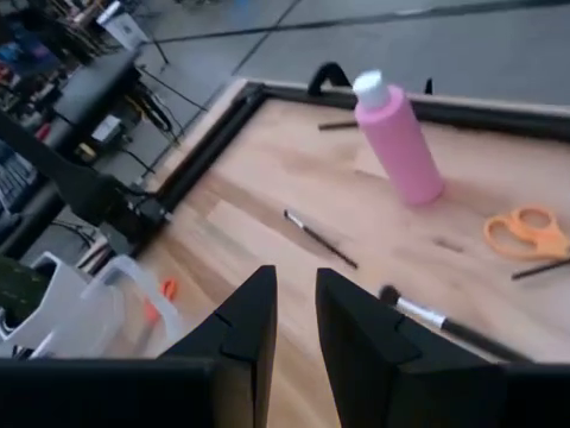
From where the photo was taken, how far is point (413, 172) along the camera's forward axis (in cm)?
41.0

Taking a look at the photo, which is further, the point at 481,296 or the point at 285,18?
the point at 285,18

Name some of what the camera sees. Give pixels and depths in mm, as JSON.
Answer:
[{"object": "pink bottle", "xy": [398, 140], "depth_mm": 378}]

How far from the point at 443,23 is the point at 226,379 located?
8.147 ft

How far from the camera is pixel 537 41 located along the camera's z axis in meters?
1.706

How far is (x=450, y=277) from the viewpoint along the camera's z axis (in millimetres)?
381

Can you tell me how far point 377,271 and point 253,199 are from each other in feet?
0.848

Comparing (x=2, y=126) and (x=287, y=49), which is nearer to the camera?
(x=2, y=126)

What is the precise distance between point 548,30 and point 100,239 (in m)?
1.954

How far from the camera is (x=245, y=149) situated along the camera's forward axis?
723 mm

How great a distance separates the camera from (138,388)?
3.3 cm

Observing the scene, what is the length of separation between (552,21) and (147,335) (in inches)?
80.32

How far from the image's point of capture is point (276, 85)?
769 mm

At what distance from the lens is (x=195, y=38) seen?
14.390 ft

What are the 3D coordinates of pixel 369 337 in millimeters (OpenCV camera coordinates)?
(14, 21, 67)

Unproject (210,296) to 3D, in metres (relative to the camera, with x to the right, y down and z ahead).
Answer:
(-0.106, 0.118, 0.545)

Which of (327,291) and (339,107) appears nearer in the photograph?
(327,291)

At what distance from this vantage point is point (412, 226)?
1.433 ft
